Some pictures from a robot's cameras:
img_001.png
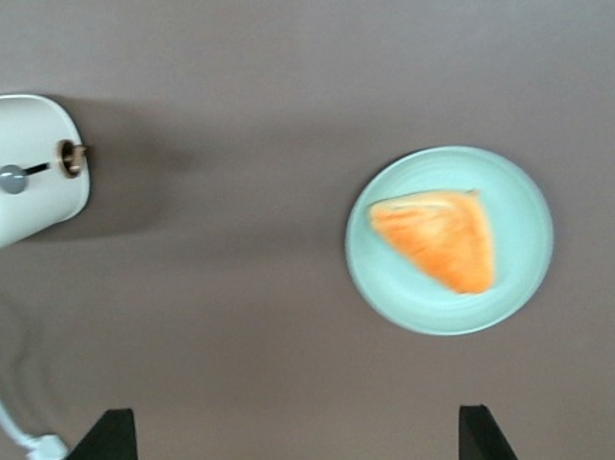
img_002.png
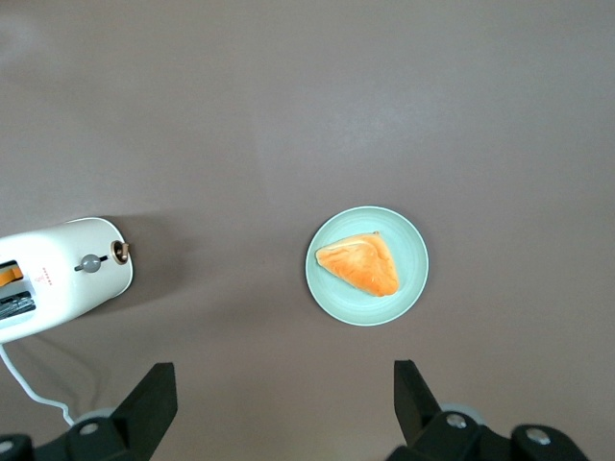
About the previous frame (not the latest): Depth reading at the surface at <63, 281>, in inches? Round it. 25 inches
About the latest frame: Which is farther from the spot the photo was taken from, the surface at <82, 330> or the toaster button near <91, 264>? the surface at <82, 330>
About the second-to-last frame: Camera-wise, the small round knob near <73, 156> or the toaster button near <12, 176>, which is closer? the toaster button
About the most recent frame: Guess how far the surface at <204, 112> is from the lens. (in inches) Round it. 23 inches
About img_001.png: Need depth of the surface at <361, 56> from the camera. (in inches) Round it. 21 inches
